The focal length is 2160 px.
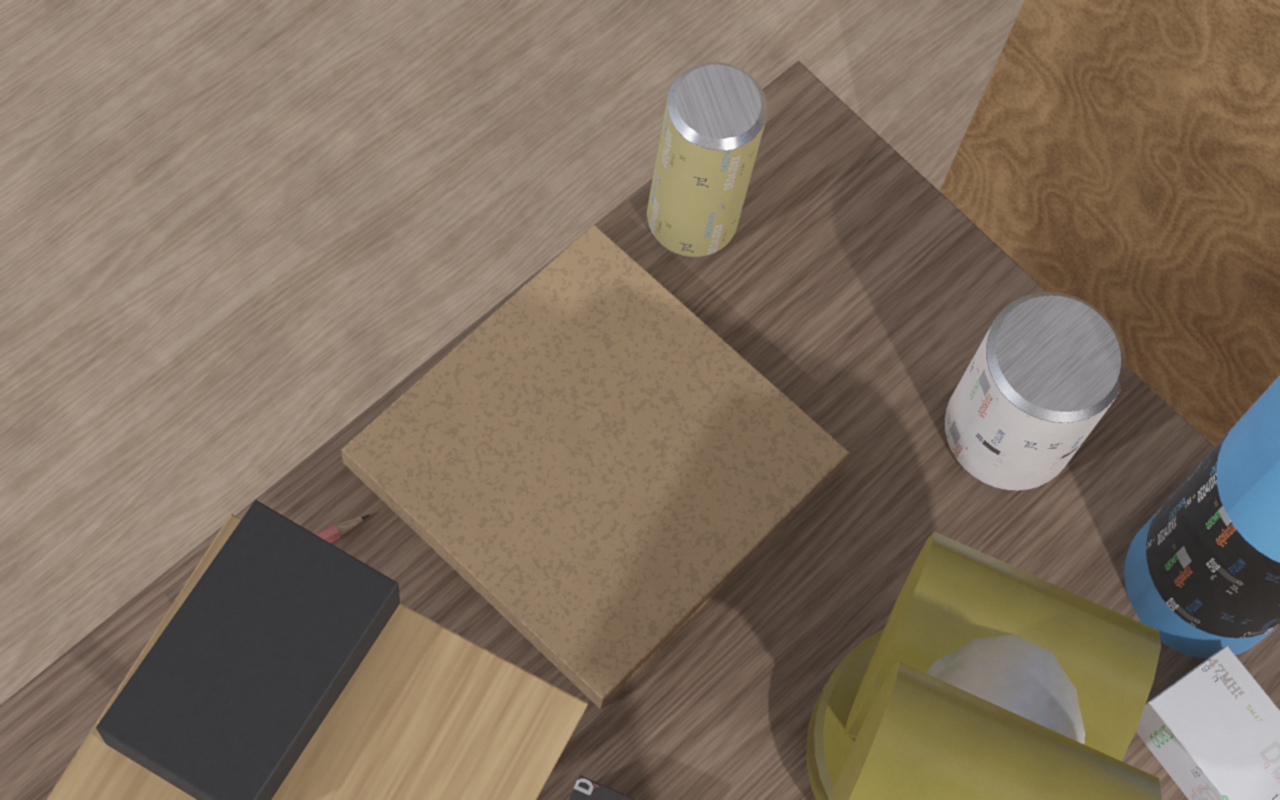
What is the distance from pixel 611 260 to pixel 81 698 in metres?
0.373

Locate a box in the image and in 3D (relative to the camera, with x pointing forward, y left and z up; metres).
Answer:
[251,661], at (0.861, 0.155, -0.104)

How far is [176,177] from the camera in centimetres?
208.4

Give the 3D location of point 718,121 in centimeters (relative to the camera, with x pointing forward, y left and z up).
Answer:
(112.6, -4.1, 14.5)

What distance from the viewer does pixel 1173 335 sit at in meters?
1.790

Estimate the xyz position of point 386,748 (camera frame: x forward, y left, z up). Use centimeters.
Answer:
(88.2, 10.4, -14.3)

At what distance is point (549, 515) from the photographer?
1.154 m

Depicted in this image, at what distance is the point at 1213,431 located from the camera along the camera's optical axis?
184.0 cm

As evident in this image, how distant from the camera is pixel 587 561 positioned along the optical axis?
114.6 cm

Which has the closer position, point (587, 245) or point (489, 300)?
point (587, 245)

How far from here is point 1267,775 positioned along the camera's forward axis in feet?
3.646

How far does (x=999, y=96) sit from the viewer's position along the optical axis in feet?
5.763

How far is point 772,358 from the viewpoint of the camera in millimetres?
1224

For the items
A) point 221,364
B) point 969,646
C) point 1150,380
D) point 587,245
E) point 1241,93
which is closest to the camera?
point 969,646

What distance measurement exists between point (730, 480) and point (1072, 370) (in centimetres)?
19.3

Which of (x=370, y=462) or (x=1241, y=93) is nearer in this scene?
(x=370, y=462)

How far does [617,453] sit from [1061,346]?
24.4 centimetres

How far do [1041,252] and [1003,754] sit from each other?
108.5 cm
